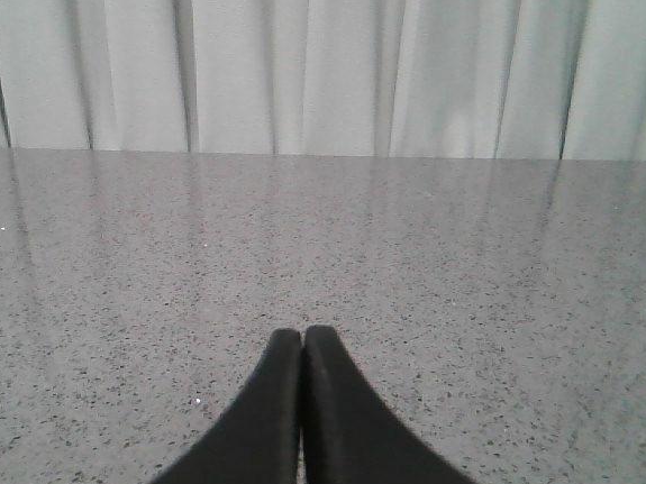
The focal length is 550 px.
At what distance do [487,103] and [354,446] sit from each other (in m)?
0.740

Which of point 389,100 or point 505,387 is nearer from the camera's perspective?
point 505,387

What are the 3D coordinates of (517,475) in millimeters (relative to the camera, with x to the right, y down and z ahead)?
(85, 103, 253)

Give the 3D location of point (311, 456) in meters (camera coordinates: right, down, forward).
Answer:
(-0.002, 0.036, 0.095)

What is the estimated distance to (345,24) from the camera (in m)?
0.690

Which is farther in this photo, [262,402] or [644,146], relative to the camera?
[644,146]

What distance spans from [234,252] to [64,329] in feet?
0.494

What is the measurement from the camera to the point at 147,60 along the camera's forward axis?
693mm

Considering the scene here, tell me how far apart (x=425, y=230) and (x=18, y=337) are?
339mm

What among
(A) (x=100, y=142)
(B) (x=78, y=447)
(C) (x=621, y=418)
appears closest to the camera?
(B) (x=78, y=447)

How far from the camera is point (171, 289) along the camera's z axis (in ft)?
1.294

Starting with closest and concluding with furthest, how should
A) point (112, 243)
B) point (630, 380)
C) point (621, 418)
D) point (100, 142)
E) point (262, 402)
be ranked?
point (262, 402)
point (621, 418)
point (630, 380)
point (112, 243)
point (100, 142)

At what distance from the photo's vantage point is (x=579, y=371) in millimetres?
324

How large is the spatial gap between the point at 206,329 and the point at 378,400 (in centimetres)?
27.3

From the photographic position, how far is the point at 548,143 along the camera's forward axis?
2.513ft

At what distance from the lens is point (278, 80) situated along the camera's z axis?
727mm

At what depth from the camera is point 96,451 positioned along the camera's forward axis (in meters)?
0.253

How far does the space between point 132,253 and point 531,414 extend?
1.032ft

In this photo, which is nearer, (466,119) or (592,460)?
(592,460)

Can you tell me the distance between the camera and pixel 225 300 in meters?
0.382

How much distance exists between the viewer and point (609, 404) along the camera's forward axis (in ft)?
0.980

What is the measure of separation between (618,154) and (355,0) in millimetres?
411

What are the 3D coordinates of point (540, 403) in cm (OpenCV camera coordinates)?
(11.3, 8.4, 29.7)
